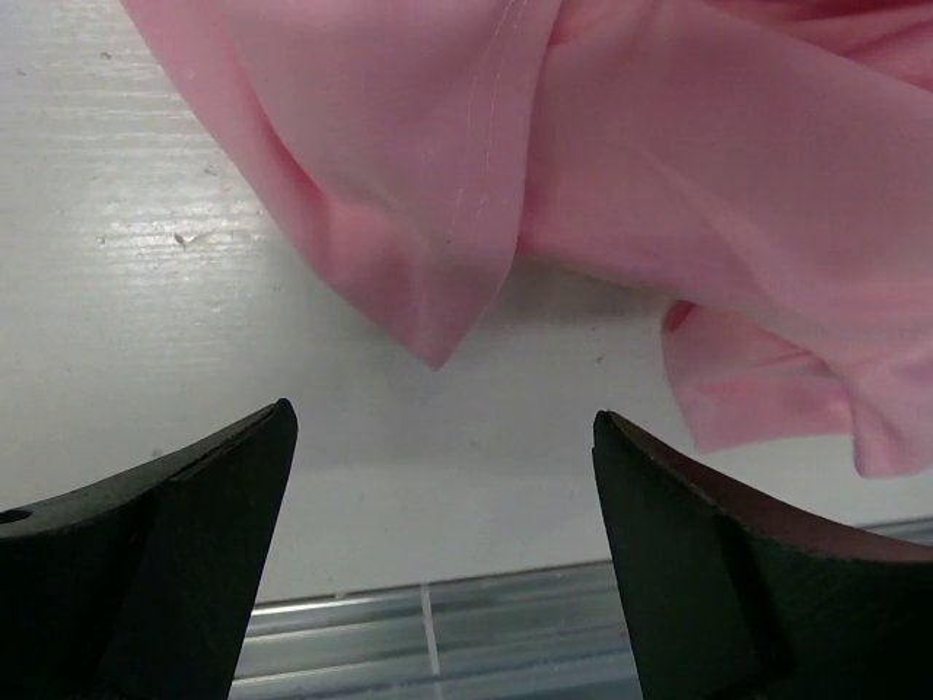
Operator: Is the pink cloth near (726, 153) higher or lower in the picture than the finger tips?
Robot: Higher.
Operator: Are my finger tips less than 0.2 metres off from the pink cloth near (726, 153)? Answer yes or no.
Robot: Yes.
